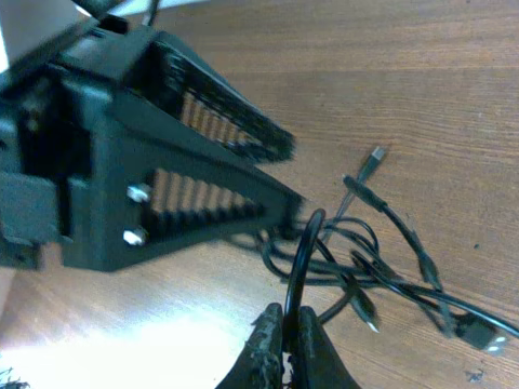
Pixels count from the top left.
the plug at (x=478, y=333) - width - 2.7 cm
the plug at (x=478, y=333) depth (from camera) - 33.0 cm
